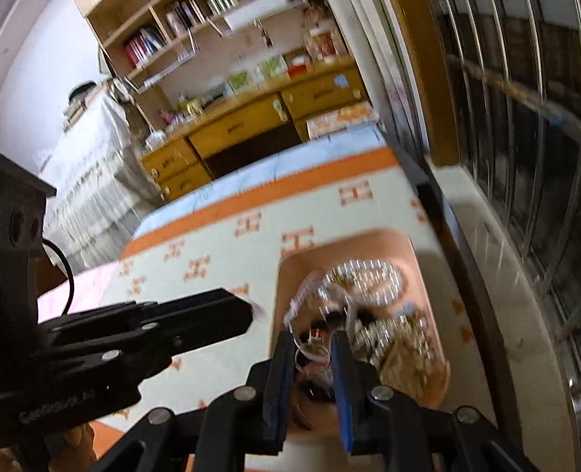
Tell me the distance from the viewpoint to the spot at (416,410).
2.5 inches
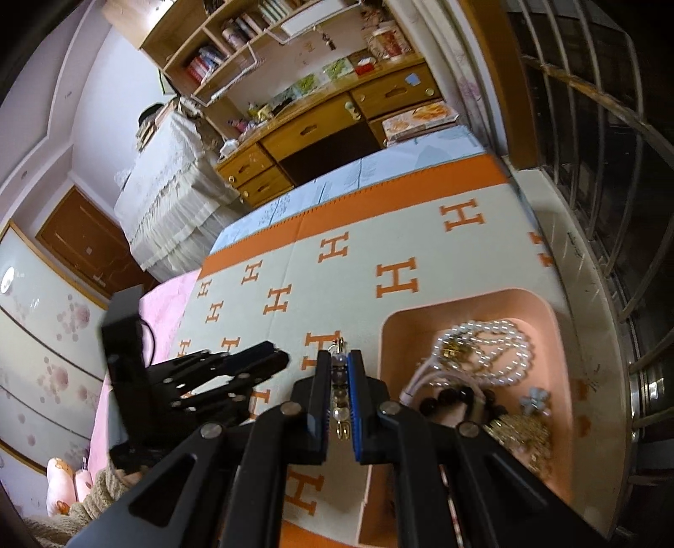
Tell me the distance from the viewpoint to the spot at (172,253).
67.0 inches
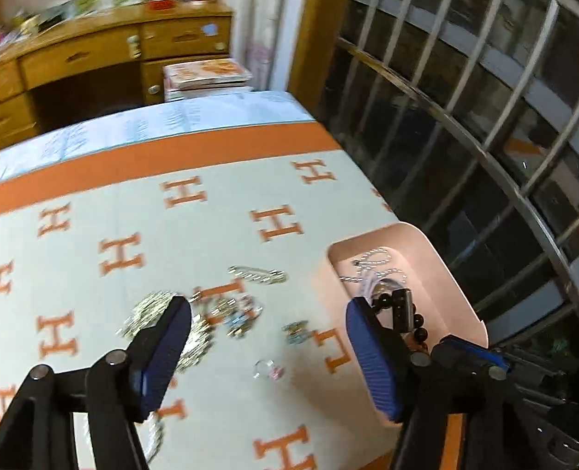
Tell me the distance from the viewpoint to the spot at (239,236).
11.7 inches
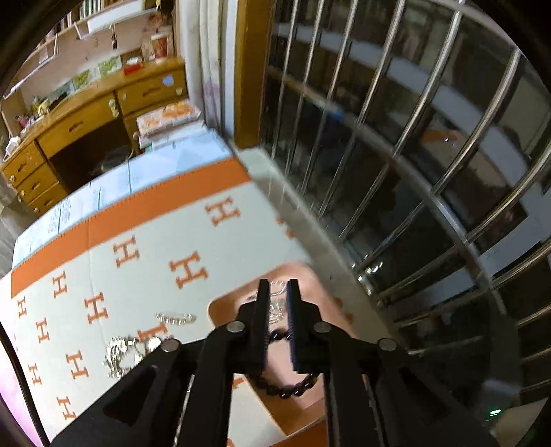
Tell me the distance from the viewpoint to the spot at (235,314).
10.0 inches
